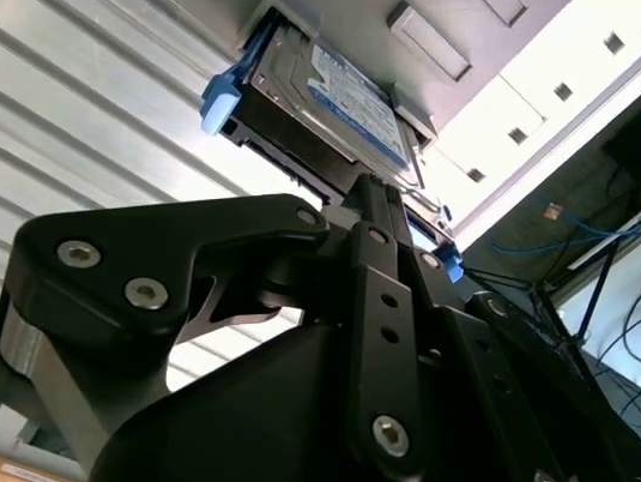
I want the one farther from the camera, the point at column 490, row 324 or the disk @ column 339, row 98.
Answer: the disk @ column 339, row 98
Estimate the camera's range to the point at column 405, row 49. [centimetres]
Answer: around 28.8 cm
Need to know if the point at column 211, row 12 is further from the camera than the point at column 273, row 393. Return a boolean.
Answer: true
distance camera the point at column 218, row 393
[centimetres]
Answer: around 6.9 cm
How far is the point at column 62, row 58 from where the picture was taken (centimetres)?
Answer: around 30.4 cm
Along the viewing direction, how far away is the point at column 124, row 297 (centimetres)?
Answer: around 7.3 cm
